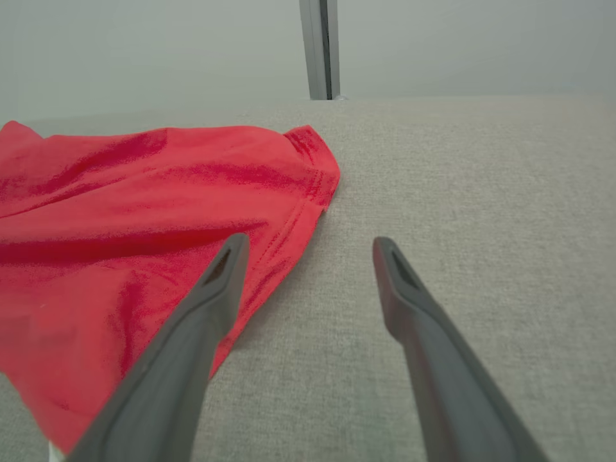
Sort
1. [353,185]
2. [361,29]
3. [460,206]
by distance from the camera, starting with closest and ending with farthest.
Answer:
[460,206] < [353,185] < [361,29]

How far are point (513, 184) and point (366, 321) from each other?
0.489 feet

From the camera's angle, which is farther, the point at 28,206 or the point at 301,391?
the point at 28,206

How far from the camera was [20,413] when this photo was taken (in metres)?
0.14

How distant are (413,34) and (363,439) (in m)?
0.63

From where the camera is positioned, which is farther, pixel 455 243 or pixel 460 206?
pixel 460 206

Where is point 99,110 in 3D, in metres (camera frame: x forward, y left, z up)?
(0.772, 0.518, 0.301)

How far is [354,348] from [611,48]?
0.71m

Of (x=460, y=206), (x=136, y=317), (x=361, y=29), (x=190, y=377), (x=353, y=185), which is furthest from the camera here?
(x=361, y=29)

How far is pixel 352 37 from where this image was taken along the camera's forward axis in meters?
0.57

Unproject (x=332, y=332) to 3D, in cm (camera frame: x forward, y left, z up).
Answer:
(15.2, -1.2, -4.9)

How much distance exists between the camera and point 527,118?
284 millimetres

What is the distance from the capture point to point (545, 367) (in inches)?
5.17

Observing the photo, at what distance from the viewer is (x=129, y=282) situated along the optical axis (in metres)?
0.17

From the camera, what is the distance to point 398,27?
544 mm

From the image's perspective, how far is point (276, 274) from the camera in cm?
16.1

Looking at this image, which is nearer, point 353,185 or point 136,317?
point 136,317

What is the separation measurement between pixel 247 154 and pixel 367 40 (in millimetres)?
484

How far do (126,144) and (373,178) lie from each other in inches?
7.86

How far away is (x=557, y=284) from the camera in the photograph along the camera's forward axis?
0.513 ft

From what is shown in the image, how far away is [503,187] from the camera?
0.21 metres

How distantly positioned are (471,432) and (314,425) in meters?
0.09

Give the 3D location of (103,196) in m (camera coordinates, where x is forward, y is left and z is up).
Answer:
(0.215, 0.140, 0.024)
